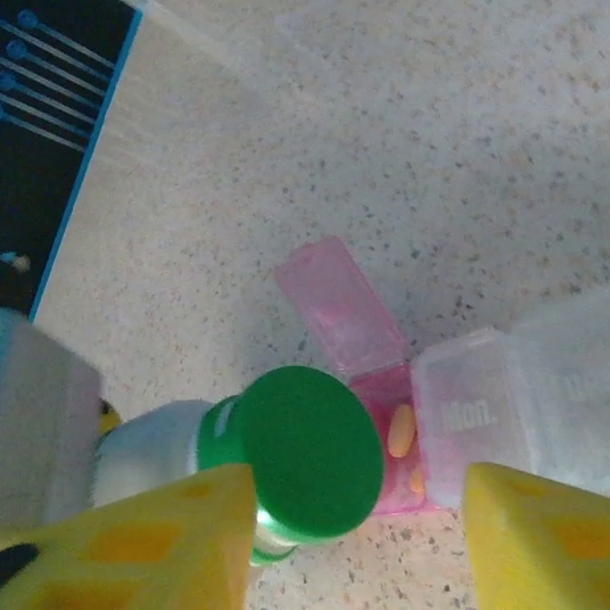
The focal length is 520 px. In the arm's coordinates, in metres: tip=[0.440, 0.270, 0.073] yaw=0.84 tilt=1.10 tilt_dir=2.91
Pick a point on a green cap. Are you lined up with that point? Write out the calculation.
Green cap: at (309, 447)
Where the gripper would land, going straight down: (520, 503)
Gap right in the image ≈ -0.019 m
Gap up in the image ≈ 0.010 m
Image right, in the arm's axes = (cos(yaw), sin(yaw)) = (cos(0.84), sin(0.84)) = (0.667, 0.745)
Image up, in the arm's axes = (-sin(yaw), cos(yaw)) = (-0.745, 0.667)
Move = gap right × image right + gap up × image up = -0.019 × (0.667, 0.745) + 0.010 × (-0.745, 0.667) = (-0.020, -0.007) m
Target = tip + move = (0.440, 0.270) + (-0.020, -0.007) = (0.420, 0.263) m
Length of the move = √((-0.020)² + (-0.007)²) = 0.021 m
Lined up (within 0.02 m)? 0.021 ≥ 0.02, so no
